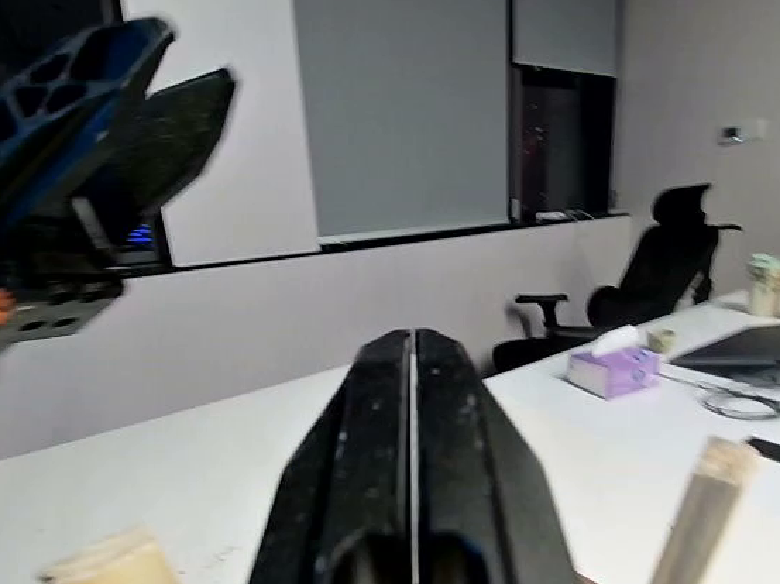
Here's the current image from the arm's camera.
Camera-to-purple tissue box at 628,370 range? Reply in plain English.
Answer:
It's roughly 70.3 cm from the lens.
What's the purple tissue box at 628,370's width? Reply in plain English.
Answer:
Roughly 6.9 cm.
